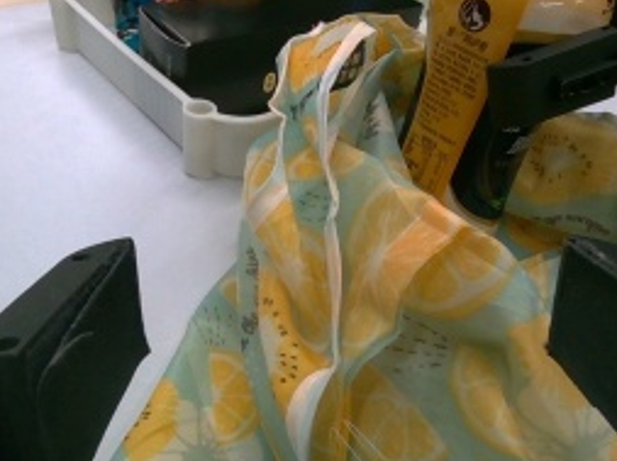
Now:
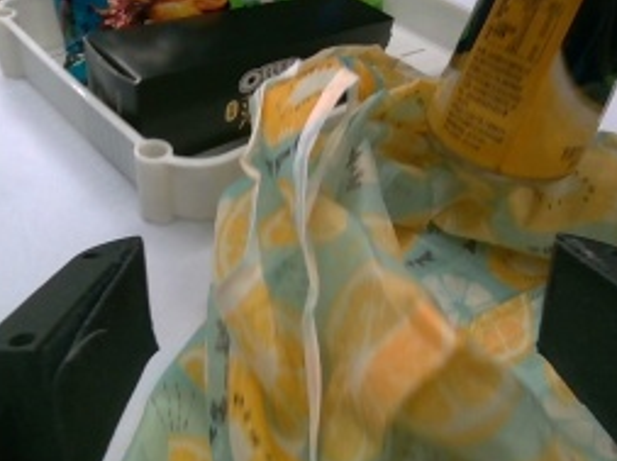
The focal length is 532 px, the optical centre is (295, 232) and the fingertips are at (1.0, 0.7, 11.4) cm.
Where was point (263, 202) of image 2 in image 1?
[288, 143]
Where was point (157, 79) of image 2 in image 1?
[205, 44]
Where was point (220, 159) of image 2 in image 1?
[259, 118]
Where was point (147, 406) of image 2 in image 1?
[189, 326]
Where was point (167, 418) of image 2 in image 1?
[207, 335]
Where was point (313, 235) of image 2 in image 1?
[334, 166]
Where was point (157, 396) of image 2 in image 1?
[198, 317]
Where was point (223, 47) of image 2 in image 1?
[264, 21]
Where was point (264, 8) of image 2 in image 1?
out of view
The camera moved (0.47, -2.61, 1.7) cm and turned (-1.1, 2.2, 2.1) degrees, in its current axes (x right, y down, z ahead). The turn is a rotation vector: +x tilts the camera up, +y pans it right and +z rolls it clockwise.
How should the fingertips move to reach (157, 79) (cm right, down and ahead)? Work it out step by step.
Same point in image 1: (205, 44)
Lens distortion: small
Without the rotation = (205, 44) rotated by (1.1, -2.2, -2.1) degrees = (176, 35)
Disparity in y = 35 - 79 = -44 px
Pixels from centre = 35 - 232 = -197 px
Depth = (focal length · move down - pixels from centre · move ahead) / disparity = (532 · (-2.61) - (-197) · 1.7) / (-44) = (-1388.52 - (-334.9)) / (-44) = -1053.62 / (-44) = 23.9 cm
Right of the camera = (x - centre x) · depth / focal length = (157 - 295) · 23.9 / 532 = -6.2 cm
Down from the camera = (y - centre y) · depth / focal length = (79 - 232) · 23.9 / 532 = -6.9 cm
From the fingertips = (right, down, depth) - fingertips = (-6.2, -6.9, 23.9) - (1.0, 0.7, 11.4) = (-7.2, -7.6, 12.5) cm
Between the fingers? no
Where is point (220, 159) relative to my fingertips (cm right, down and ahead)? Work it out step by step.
Same point in image 1: (259, 118)
Lens distortion: small
Without the rotation = (259, 118) rotated by (1.1, -2.2, -2.1) degrees = (234, 109)
Disparity in y = 109 - 159 = -50 px
Pixels from centre = 109 - 232 = -123 px
Depth = (focal length · move down - pixels from centre · move ahead) / disparity = (532 · (-2.61) - (-123) · 1.7) / (-50) = (-1388.52 - (-209.1)) / (-50) = -1179.42 / (-50) = 23.6 cm
Right of the camera = (x - centre x) · depth / focal length = (220 - 295) · 23.6 / 532 = -3.3 cm
Down from the camera = (y - centre y) · depth / focal length = (159 - 232) · 23.6 / 532 = -3.2 cm
From the fingertips = (right, down, depth) - fingertips = (-3.3, -3.2, 23.6) - (1.0, 0.7, 11.4) = (-4.3, -3.9, 12.2) cm
Between the fingers? no
